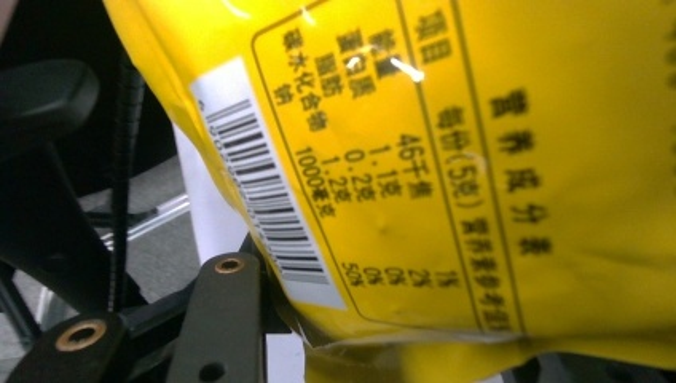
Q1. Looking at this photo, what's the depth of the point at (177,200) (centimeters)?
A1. 124.0 cm

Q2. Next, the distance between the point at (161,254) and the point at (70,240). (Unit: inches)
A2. 38.0 in

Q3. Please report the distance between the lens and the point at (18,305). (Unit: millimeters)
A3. 1024 mm

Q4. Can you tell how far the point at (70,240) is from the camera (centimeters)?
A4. 27.0 cm

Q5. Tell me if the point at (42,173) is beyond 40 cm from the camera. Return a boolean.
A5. false

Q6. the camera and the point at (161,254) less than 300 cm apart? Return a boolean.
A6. true

